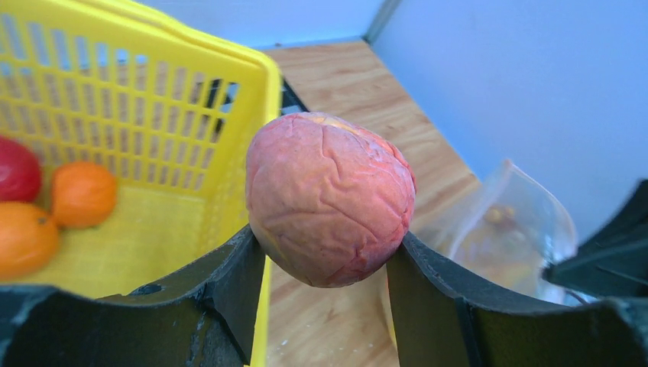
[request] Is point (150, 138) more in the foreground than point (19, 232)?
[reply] no
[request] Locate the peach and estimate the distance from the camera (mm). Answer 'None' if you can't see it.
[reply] (328, 197), 100 mm
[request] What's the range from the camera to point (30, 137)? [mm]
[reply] 350 mm
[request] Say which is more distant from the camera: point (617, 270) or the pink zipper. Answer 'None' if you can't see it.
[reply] None
